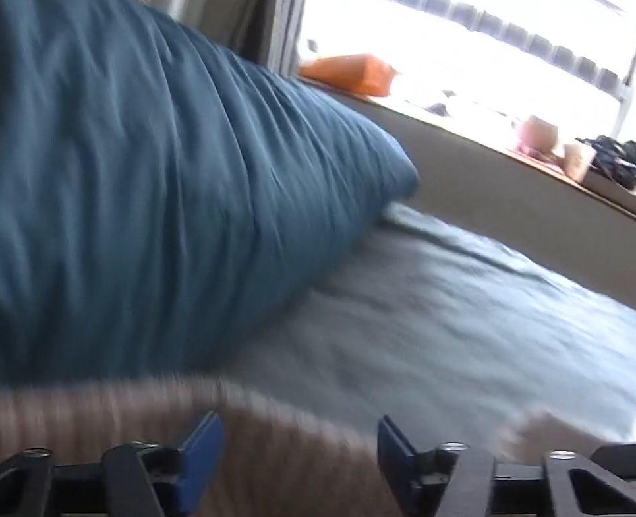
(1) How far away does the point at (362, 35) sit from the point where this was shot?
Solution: 208.2 cm
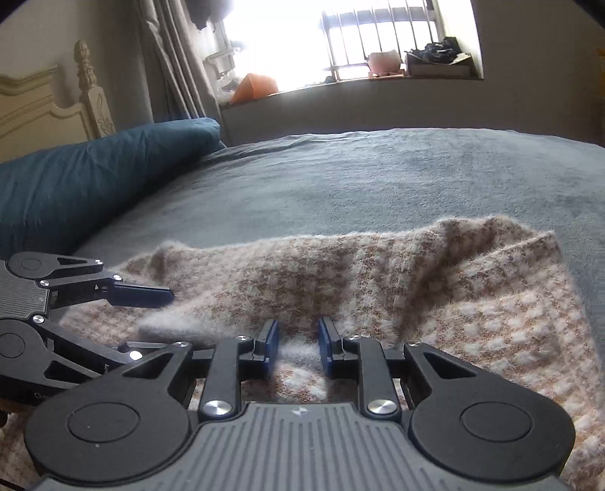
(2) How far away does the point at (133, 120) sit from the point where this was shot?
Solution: 118.3 cm
